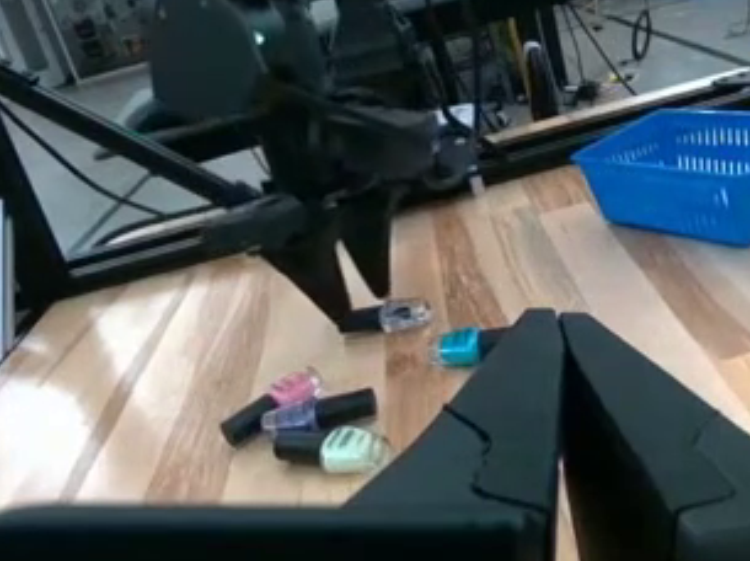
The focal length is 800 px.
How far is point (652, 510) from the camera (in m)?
0.06
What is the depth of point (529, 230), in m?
0.63
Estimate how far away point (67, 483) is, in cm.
44.8
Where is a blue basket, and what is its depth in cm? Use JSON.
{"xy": [704, 175], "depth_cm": 50.3}
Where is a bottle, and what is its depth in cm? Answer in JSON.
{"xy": [347, 451], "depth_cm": 39.9}
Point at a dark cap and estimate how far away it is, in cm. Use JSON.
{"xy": [298, 446], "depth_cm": 41.2}
